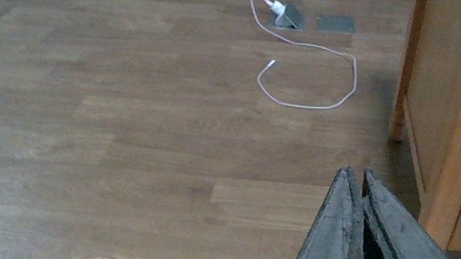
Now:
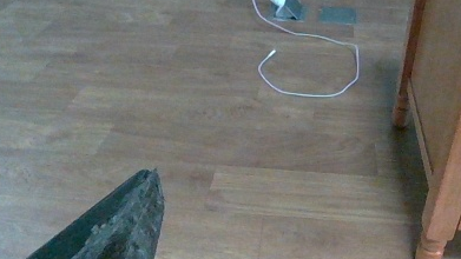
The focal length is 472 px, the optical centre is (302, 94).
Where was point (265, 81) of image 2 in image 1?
[265, 92]
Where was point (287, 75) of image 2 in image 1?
[285, 86]
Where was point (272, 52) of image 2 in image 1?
[272, 62]
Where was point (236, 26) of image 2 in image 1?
[236, 34]
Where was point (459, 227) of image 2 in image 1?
[449, 247]
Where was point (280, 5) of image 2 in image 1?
[279, 13]
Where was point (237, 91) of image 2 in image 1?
[237, 101]
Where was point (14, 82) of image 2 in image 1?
[18, 91]
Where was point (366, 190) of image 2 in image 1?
hidden
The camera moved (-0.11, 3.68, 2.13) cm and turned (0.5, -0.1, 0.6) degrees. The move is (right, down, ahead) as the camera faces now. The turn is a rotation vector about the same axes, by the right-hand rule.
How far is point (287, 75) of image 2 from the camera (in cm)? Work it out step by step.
Same point in image 1: (285, 86)
Lens distortion: small
With the camera's turn undone = (285, 86) rotated by (-0.5, 0.1, -0.6) degrees = (286, 90)
Shift in y = 90 - 75 = 15 px
Pixels from centre = 90 - 94 = -4 px
Depth = (focal length * move down - pixels from centre * move ahead) / shift = (472 * 3.68 - (-4) * 2.13) / 15 = (1736.96 - (-8.52)) / 15 = 1745.48 / 15 = 116.4 cm
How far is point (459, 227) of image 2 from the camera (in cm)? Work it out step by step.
Same point in image 1: (449, 247)
Lens distortion: small
With the camera's turn undone = (449, 247) rotated by (-0.5, 0.1, -0.6) degrees = (452, 250)
Shift in y = 250 - 227 = 23 px
Pixels from centre = 250 - 94 = 156 px
Depth = (focal length * move down - pixels from centre * move ahead) / shift = (472 * 3.68 - 156 * 2.13) / 23 = (1736.96 - 332.28) / 23 = 1404.68 / 23 = 61.1 cm
